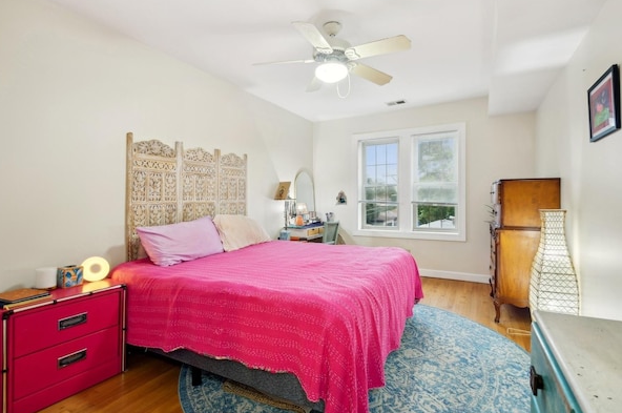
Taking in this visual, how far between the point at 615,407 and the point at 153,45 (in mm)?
3619

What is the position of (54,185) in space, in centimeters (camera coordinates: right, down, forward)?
(-187, -15, 223)

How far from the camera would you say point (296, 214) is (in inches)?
198

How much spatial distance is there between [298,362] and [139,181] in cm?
218

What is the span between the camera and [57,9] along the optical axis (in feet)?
7.43

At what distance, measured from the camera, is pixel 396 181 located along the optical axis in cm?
509

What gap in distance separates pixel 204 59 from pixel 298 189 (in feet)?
8.40

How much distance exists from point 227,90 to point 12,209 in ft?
8.10

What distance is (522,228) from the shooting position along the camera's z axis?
315cm

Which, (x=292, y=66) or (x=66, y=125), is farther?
(x=292, y=66)

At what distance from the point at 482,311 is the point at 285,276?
250 cm

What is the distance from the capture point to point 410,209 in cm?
496

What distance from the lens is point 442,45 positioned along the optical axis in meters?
2.89

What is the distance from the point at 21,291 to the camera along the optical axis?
191 centimetres

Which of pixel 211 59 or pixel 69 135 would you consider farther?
pixel 211 59

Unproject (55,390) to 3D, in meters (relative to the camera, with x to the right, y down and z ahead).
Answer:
(-1.56, 1.12, 1.86)

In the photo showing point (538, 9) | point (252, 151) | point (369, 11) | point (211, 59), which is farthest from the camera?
point (252, 151)

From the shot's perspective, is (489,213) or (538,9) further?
(489,213)

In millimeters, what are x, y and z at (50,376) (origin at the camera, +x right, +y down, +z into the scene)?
(-1572, 1029, 1842)

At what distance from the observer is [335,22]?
245 centimetres

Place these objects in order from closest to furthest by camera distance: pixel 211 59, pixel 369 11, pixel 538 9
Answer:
pixel 538 9 < pixel 369 11 < pixel 211 59

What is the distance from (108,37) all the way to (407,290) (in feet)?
10.9

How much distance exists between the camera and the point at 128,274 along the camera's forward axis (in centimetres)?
232
